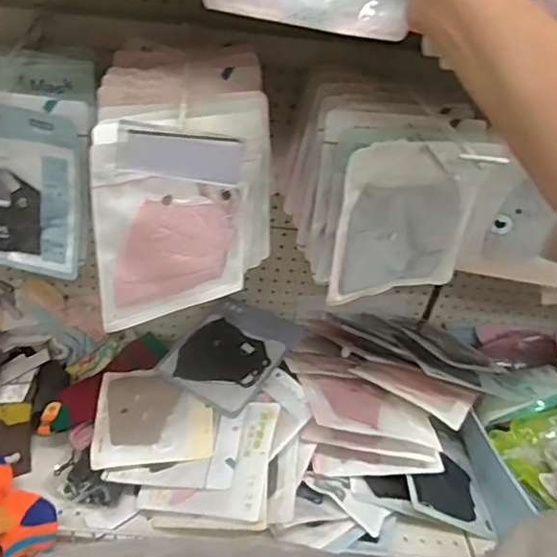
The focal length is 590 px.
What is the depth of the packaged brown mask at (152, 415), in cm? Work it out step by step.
Edges: (93, 425), (215, 425)
Physical size ≈ 18.4 cm
Size in the image = 215 - 93 = 122 px
Depth = focal length · physical size / size in the image = 590 · 18.4 / 122 = 89.0 cm
